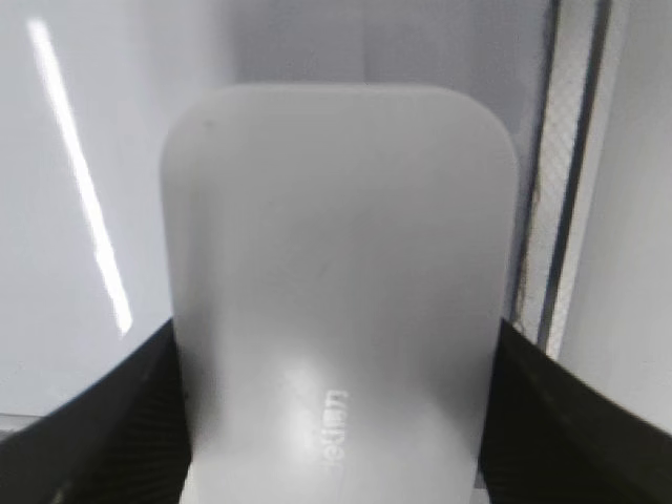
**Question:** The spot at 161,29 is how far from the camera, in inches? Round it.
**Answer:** 6 inches.

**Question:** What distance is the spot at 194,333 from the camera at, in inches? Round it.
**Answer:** 4 inches.

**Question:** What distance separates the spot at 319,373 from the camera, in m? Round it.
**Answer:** 0.10 meters.

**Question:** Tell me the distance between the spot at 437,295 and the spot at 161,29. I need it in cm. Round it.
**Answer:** 11 centimeters.

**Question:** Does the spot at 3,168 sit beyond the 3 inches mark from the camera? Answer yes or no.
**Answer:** Yes.

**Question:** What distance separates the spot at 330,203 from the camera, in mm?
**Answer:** 91 millimeters.

